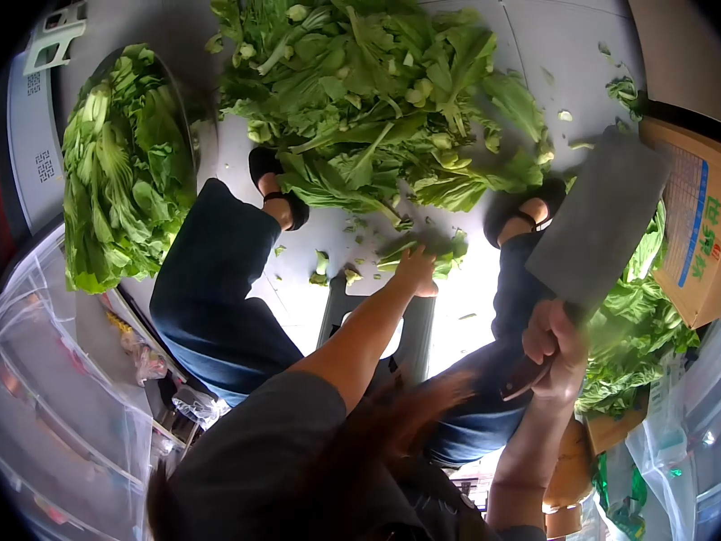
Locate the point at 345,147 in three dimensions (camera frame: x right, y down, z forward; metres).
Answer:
(-0.032, -0.252, 0.528)

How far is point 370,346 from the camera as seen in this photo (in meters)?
0.369

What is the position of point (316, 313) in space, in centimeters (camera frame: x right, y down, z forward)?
(-13.8, 13.3, 84.9)

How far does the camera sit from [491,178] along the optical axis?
0.502 meters

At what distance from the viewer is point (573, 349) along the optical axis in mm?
191

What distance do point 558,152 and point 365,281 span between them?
1.963 feet

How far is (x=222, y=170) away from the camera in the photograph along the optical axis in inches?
25.12

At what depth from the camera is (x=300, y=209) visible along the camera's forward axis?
63.2 cm

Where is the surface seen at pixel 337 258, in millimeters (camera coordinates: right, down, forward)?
(-61, -31, 730)

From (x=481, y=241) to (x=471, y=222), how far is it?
6.0 cm

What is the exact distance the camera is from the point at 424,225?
63.4 cm

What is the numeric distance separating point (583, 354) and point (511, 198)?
1.364 ft

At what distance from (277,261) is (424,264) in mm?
448

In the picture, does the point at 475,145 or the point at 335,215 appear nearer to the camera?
the point at 475,145

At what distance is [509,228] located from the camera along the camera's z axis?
0.519 meters

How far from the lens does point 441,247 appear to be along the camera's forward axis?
0.669m

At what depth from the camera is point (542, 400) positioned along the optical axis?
9.01 inches

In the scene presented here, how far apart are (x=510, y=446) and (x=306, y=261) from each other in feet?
2.144

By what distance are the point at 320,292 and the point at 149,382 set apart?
64.94 inches
